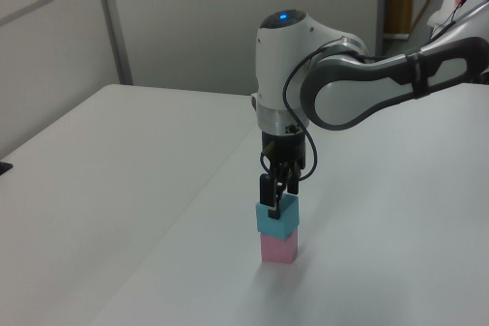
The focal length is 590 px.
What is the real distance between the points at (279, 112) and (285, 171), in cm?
12.7
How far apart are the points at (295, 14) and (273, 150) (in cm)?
22.1
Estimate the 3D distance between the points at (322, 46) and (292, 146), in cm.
17.2
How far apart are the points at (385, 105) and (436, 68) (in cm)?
8.3
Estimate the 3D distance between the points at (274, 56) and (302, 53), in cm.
4.1
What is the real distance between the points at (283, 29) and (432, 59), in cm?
21.7
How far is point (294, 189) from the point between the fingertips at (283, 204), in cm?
4.0
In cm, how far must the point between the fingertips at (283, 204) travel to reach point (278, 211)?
4.9
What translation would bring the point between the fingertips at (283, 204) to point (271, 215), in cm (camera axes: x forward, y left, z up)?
-4.1, 2.4, -2.1
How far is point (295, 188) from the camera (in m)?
1.118
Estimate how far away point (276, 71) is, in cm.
88.9
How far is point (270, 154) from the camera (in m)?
0.999
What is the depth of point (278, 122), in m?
0.944
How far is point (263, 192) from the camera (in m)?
1.012
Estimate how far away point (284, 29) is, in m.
0.855
